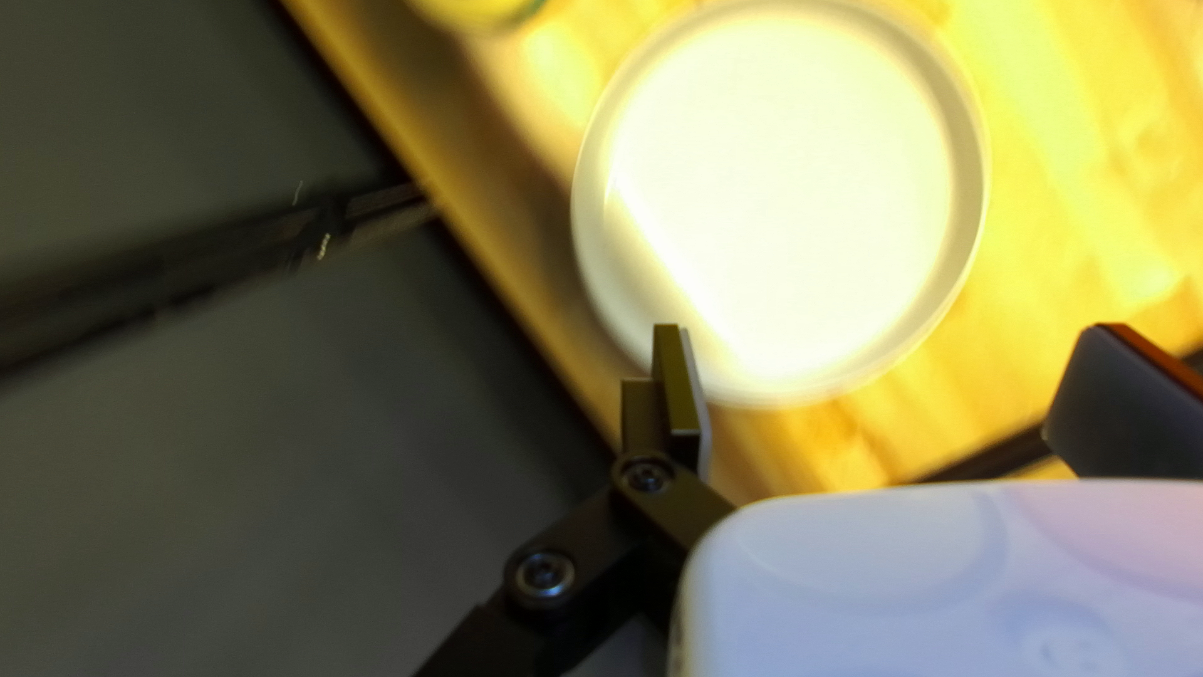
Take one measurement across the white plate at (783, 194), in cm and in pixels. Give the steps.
True span ≈ 25.2 cm
Opposite edges: (571, 203), (987, 203)
Span in pixels = 987 − 571 = 416 px
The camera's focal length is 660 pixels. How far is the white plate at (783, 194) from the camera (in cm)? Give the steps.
Distance from the camera = focal length × true span / span in pixels = 660 × 25.2 / 416 = 40.0 cm
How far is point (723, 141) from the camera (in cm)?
42.2
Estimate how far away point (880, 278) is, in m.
0.431
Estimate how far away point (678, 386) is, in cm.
11.7
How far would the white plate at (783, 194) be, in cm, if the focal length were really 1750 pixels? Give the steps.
Distance from the camera = focal length × true span / span in pixels = 1750 × 25.2 / 416 = 106.0 cm
